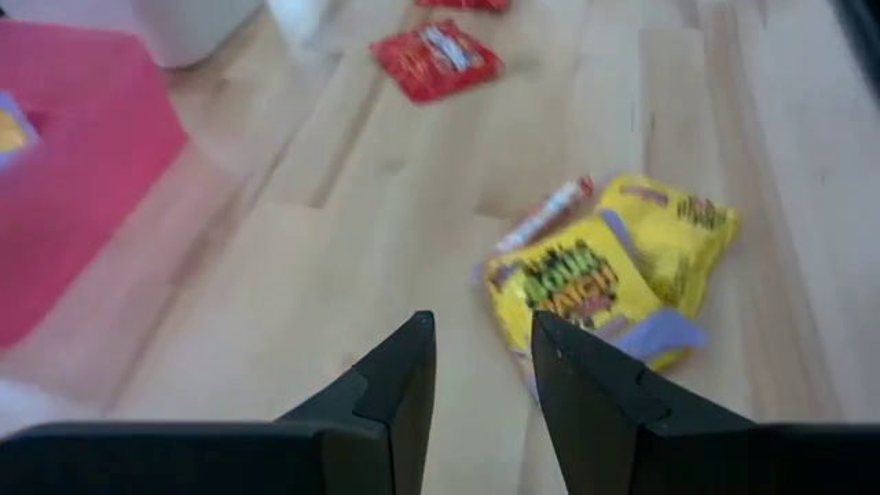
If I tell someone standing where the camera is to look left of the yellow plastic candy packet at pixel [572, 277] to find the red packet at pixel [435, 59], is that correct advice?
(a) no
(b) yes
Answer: (b)
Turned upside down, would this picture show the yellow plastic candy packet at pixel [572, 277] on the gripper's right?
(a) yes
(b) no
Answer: (b)
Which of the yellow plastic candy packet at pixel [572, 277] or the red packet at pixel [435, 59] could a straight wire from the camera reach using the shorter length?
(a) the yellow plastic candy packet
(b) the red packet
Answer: (a)
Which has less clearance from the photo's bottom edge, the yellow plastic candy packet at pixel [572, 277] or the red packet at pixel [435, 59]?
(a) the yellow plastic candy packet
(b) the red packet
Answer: (a)
